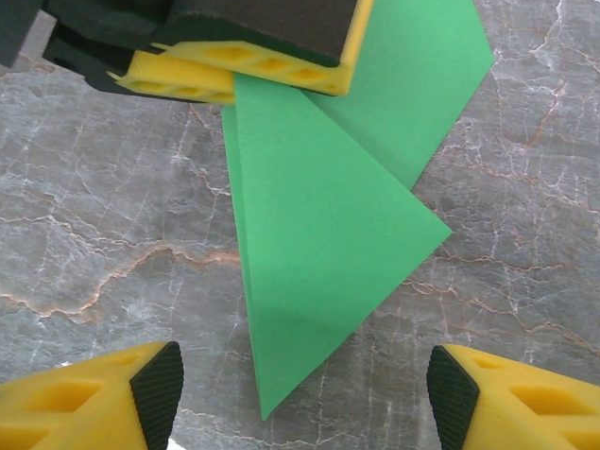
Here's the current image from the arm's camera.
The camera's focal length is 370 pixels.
Question: How far away does the point at (312, 11) sit from the point where this was shot, in m? Reply in plain English.
Answer: That's 0.072 meters.

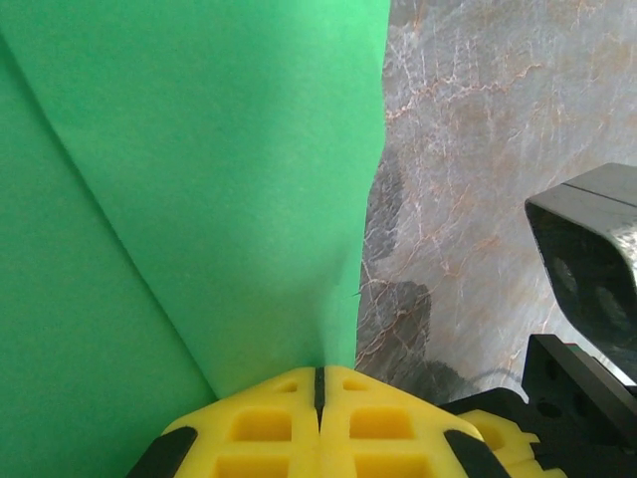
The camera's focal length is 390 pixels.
Question: How far away does the point at (425, 140) sit from the point where this was shot, in m? Reply in plain English.
Answer: That's 0.103 meters.

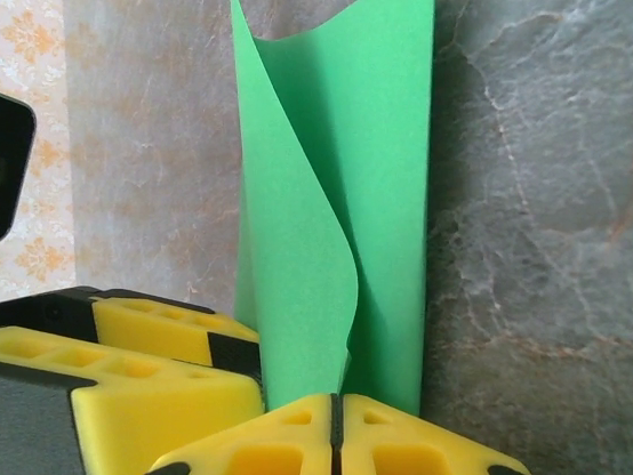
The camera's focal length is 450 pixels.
Question: How far away does the point at (152, 288) sit from the point where this was shot, in m? Reply in plain English.
Answer: That's 0.262 meters.

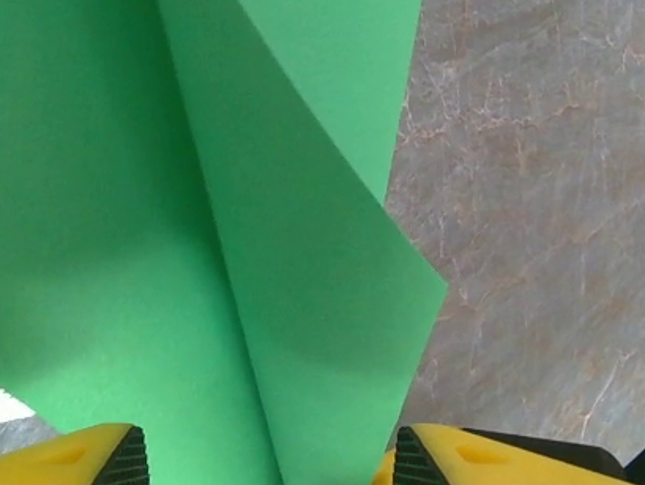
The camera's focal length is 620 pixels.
Question: How far away does the point at (500, 383) sit from the point where this was shot, in m? Reply in plain English.
Answer: That's 0.233 meters.

